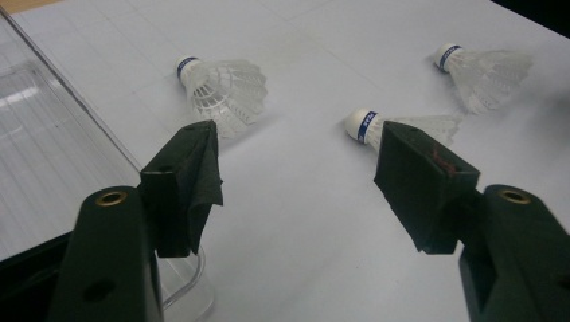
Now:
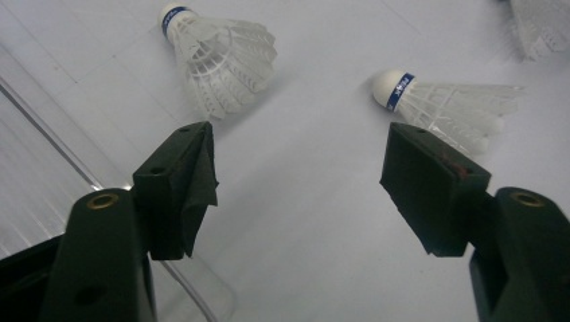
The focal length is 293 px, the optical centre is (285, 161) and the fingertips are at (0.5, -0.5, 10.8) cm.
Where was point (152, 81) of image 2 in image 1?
[163, 111]
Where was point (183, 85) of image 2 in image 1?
[188, 113]
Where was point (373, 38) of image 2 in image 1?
[345, 91]
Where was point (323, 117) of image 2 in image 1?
[305, 146]
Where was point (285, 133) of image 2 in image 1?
[272, 157]
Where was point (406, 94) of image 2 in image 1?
[372, 125]
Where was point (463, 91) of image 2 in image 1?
[415, 119]
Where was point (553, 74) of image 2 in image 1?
[492, 125]
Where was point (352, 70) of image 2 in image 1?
[329, 113]
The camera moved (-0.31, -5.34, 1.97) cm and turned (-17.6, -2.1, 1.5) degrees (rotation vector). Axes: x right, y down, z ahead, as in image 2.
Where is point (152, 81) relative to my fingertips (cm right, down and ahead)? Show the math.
Same point in image 1: (163, 111)
Lens distortion: small
Corrected for the turn = (163, 111) rotated by (17.6, 2.1, -1.5) degrees = (161, 15)
Parallax in y = 15 - 81 = -66 px
Pixels from centre = 15 - 161 = -146 px
Depth = (focal length × move down - pixels from centre × move ahead) / parallax = (293 × (-5.34) - (-146) × 1.97) / (-66) = (-1564.62 - (-287.62)) / (-66) = -1277 / (-66) = 19.3 cm
Right of the camera = (x - centre x) × depth / focal length = (152 - 285) × 19.3 / 293 = -8.8 cm
Down from the camera = (y - centre y) × depth / focal length = (81 - 161) × 19.3 / 293 = -5.3 cm
From the fingertips = (right, down, depth) - fingertips = (-8.8, -5.3, 19.3) - (0.5, -0.5, 10.8) = (-9.3, -4.8, 8.5) cm
Would closing now pinch that exact spot? no
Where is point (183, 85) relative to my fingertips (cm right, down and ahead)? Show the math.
Same point in image 1: (188, 113)
Lens distortion: small
Corrected for the turn = (188, 113) rotated by (17.6, 2.1, -1.5) degrees = (188, 16)
Parallax in y = 16 - 85 = -69 px
Pixels from centre = 16 - 161 = -145 px
Depth = (focal length × move down - pixels from centre × move ahead) / parallax = (293 × (-5.34) - (-145) × 1.97) / (-69) = (-1564.62 - (-285.65)) / (-69) = -1278.97 / (-69) = 18.5 cm
Right of the camera = (x - centre x) × depth / focal length = (183 - 285) × 18.5 / 293 = -6.4 cm
Down from the camera = (y - centre y) × depth / focal length = (85 - 161) × 18.5 / 293 = -4.8 cm
From the fingertips = (right, down, depth) - fingertips = (-6.4, -4.8, 18.5) - (0.5, -0.5, 10.8) = (-6.9, -4.3, 7.7) cm
Would closing now pinch that exact spot? no
